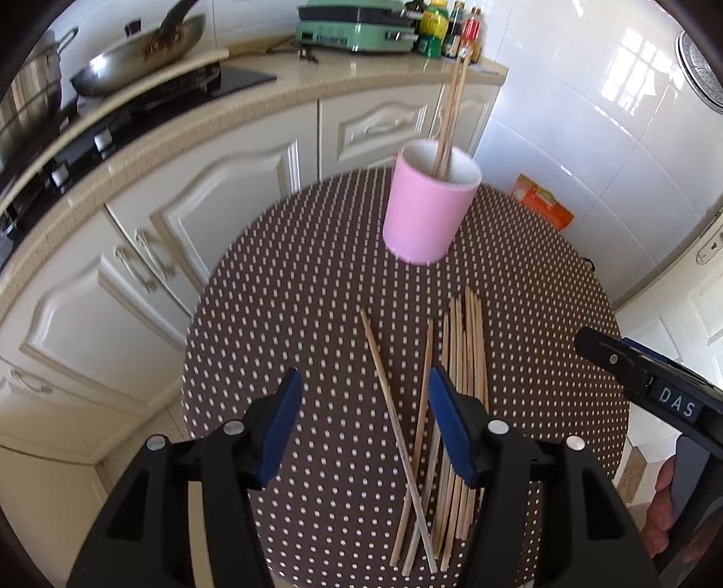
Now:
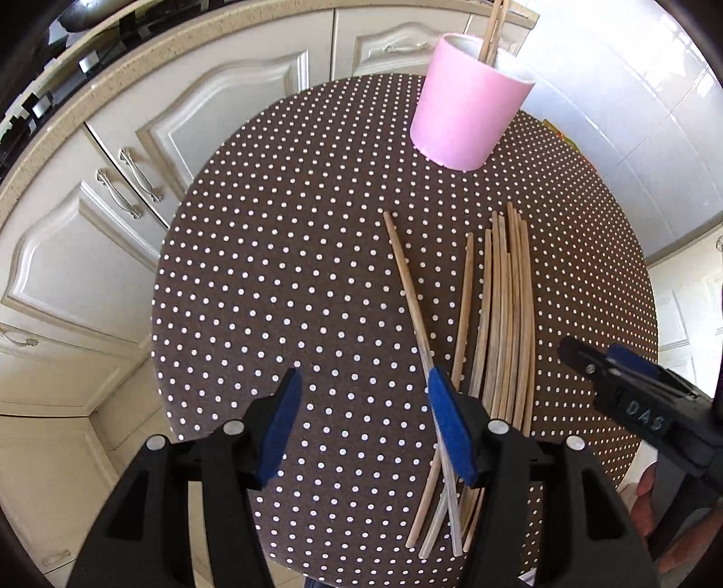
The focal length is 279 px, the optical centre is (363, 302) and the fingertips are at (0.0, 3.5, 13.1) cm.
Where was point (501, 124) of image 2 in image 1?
[456, 221]
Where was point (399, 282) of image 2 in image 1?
[372, 365]
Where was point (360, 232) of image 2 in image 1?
[343, 328]
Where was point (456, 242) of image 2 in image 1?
[419, 329]
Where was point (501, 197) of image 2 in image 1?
[460, 281]
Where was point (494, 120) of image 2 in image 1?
[448, 220]
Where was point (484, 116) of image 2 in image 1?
[439, 220]
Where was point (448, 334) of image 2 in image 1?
[412, 402]
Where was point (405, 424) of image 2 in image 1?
[381, 470]
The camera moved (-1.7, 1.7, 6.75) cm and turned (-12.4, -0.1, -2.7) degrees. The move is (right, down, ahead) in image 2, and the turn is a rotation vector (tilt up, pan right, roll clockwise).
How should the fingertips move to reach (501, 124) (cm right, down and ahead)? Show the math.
Match in image 1: (456, 221)
Lens distortion: too large to triangulate
Estimated depth ~ 17.4 cm
Right of the camera ~ 11.4 cm
Down from the camera ~ -14.7 cm
From the fingertips = (right, down, depth) - fingertips = (11.4, -14.7, 17.4) - (0.0, 3.5, 13.1) = (11.4, -18.2, 4.3) cm
Is that point where the fingertips would close? no
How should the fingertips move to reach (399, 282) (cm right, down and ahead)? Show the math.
Match in image 1: (372, 365)
Lens distortion: small
Corrected for the turn = (372, 365) rotated by (12.4, 0.1, 2.7) degrees = (371, 304)
Disparity in x = 371 - 399 = -28 px
Pixels from centre = 371 - 363 = 8 px
Depth = (focal length * move right - pixels from centre * move ahead) / disparity = (279 * (-1.7) - 8 * 6.75) / (-28) = (-474.3 - 54) / (-28) = -528.3 / (-28) = 18.9 cm
Right of the camera = (x - centre x) * depth / focal length = (399 - 363) * 18.9 / 279 = 2.4 cm
Down from the camera = (y - centre y) * depth / focal length = (282 - 302) * 18.9 / 279 = -1.4 cm
From the fingertips = (right, down, depth) - fingertips = (2.4, -1.4, 18.9) - (0.0, 3.5, 13.1) = (2.4, -4.9, 5.8) cm
Is that point where the fingertips would close? no
